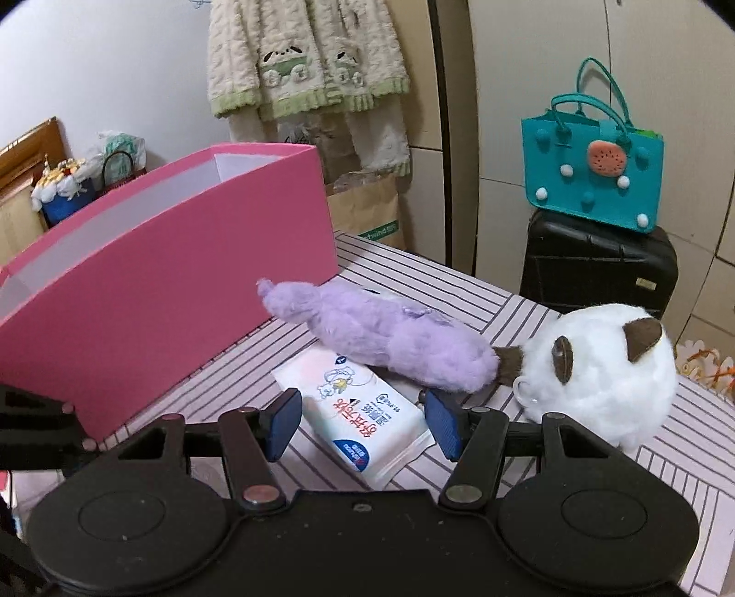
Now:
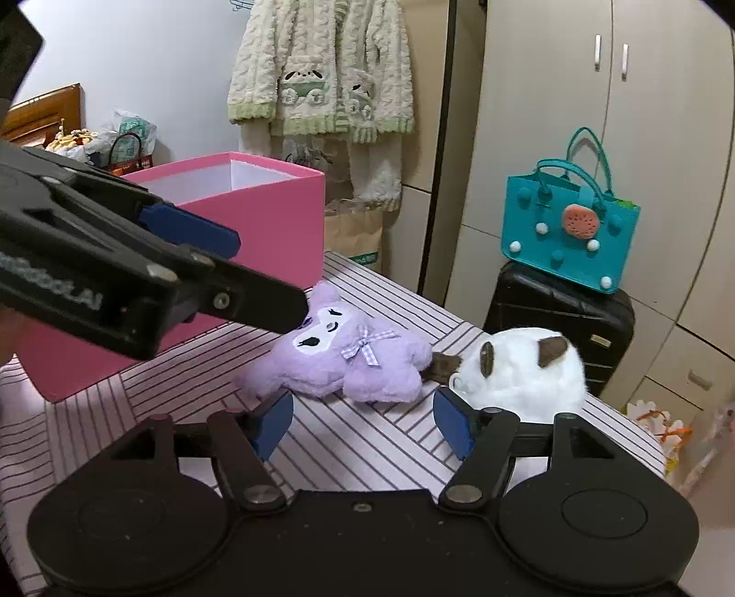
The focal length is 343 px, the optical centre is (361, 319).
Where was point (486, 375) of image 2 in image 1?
[564, 381]
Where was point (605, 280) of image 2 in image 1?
[641, 218]
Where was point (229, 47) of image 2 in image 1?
[201, 45]
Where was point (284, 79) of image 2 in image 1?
[262, 62]
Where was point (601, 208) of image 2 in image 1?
[626, 141]
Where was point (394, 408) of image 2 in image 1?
hidden
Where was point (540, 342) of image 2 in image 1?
[626, 328]
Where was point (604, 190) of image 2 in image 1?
[624, 121]
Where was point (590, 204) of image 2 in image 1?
[613, 138]
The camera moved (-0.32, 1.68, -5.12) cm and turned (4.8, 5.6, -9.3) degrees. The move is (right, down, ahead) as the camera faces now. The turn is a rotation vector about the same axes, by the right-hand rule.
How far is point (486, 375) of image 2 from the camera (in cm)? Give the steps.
In image 1: (564, 381)
Lens distortion: too large to triangulate
Depth by eye ≈ 17.6 cm
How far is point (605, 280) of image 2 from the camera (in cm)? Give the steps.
In image 1: (641, 218)
Lens distortion: too large to triangulate
Depth by eye ≈ 58.8 cm
